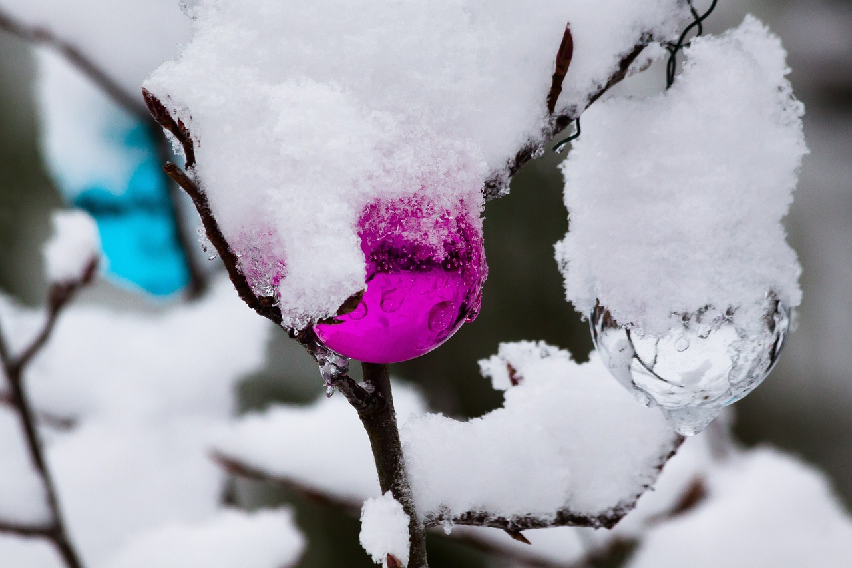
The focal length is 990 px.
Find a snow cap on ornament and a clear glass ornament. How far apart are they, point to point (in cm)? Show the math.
Snow cap on ornament: pixel (689, 228), depth ≈ 25.9 cm
Clear glass ornament: pixel (692, 361), depth ≈ 26.4 cm
Difference in the image plane ≈ 3.5 cm
Depth difference = 26.4 - 25.9 = 0.5 cm
Distance = √(difference in the image plane² + depth difference²) = √(3.5² + 0.5²) = 3.5 cm
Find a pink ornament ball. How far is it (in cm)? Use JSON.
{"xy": [411, 282], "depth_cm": 23.2}
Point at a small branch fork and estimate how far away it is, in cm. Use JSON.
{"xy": [357, 393], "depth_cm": 23.1}
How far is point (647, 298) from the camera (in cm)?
26.4
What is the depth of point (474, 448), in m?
0.280
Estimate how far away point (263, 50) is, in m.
0.231
